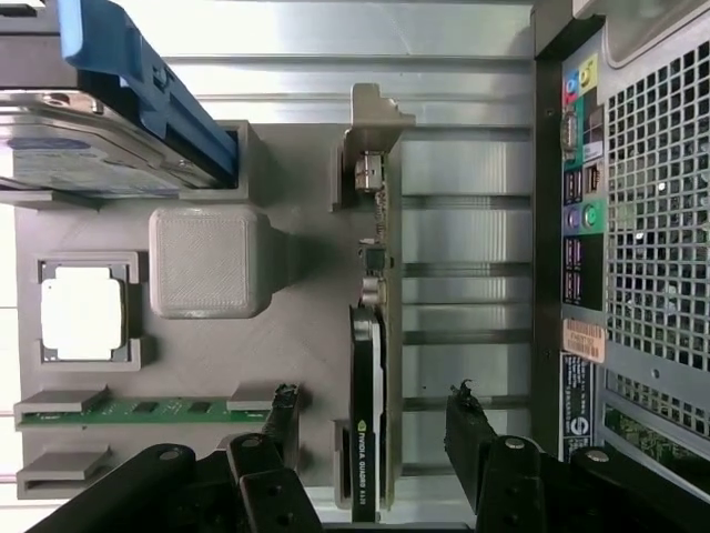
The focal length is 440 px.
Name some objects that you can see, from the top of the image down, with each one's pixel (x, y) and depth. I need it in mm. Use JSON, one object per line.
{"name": "hard drive", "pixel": [89, 108], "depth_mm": 105}
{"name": "gray plastic block", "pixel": [254, 157], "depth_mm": 220}
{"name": "gray plastic block", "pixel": [33, 200], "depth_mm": 211}
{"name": "gray plastic block", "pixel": [210, 261], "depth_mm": 107}
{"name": "gray fixture board", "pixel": [303, 338], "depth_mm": 249}
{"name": "gray plastic block", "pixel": [247, 396], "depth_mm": 233}
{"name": "gray plastic block", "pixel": [47, 401], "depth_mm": 224}
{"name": "green RAM stick", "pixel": [175, 410], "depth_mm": 232}
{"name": "gray plastic block", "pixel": [341, 460], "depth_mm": 218}
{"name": "gray plastic block", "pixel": [60, 473], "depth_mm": 225}

